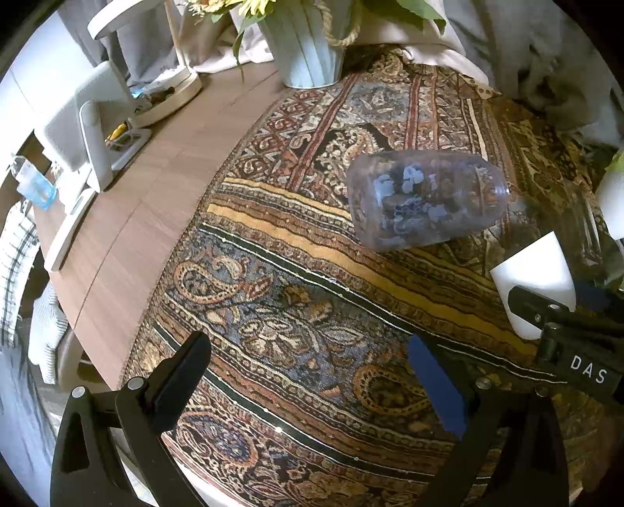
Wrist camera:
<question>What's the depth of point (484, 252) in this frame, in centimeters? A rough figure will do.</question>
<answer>About 17 cm</answer>
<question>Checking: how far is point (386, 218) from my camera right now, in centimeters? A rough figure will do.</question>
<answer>About 13 cm</answer>
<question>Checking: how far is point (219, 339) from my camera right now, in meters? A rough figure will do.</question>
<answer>About 0.17 m</answer>
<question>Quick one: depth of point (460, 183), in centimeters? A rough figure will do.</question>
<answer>About 13 cm</answer>
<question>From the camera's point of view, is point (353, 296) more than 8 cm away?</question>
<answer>Yes</answer>
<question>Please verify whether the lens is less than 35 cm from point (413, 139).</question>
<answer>Yes</answer>
